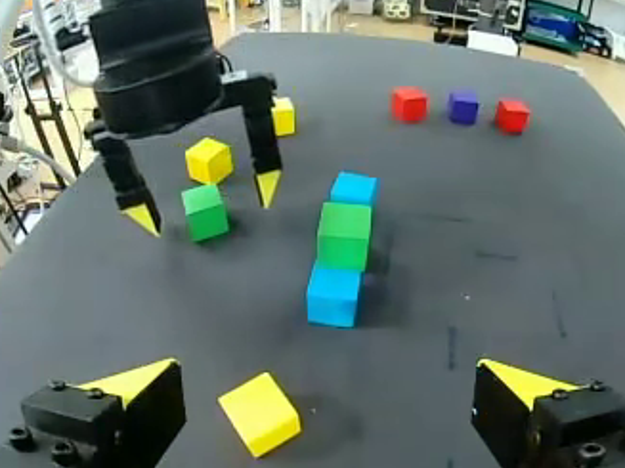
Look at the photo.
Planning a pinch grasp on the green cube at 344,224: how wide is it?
3.0 cm.
